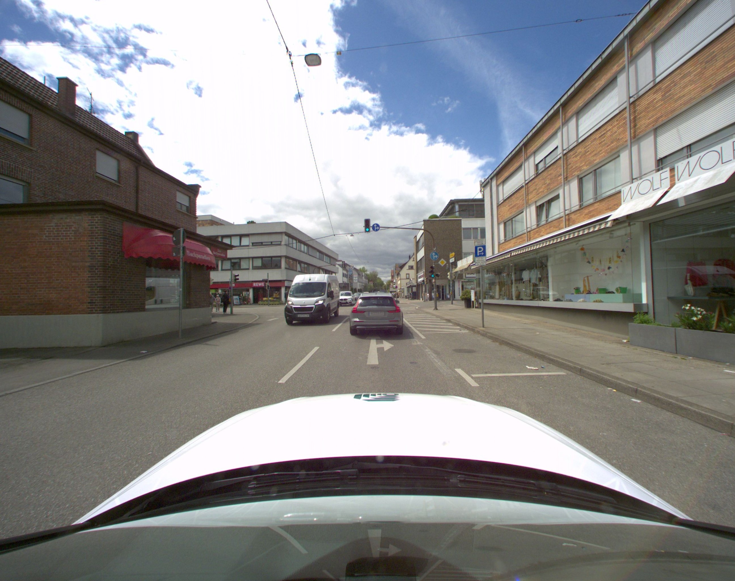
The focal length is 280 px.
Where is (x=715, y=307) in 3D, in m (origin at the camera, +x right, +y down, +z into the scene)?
(7.33, 0.38, 5.89)

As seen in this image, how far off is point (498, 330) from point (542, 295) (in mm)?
4495

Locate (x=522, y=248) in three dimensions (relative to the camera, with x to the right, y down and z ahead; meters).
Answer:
(6.11, -1.63, 11.23)

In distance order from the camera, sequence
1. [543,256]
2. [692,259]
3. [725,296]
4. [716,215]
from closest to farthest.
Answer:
[716,215], [725,296], [692,259], [543,256]

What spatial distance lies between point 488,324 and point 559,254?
12.9 feet

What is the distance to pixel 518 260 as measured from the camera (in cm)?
1384

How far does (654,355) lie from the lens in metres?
5.34

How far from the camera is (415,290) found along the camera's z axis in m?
53.8

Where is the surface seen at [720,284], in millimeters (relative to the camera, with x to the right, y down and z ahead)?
(8150, -87, 6448)

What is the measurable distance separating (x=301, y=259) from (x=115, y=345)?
40.0 meters

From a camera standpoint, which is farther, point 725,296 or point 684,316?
point 725,296

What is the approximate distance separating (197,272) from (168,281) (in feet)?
17.4

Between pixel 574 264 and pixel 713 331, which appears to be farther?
pixel 574 264

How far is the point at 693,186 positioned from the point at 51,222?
51.8ft

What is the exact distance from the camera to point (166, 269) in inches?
484

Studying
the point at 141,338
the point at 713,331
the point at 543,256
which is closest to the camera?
the point at 713,331

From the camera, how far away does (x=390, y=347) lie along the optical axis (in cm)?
745

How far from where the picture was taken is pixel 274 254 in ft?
137

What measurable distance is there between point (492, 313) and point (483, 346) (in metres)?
7.81

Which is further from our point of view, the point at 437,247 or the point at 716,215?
the point at 437,247

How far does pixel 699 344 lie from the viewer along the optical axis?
508 cm

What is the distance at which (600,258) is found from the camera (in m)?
9.28

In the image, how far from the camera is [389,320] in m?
8.70
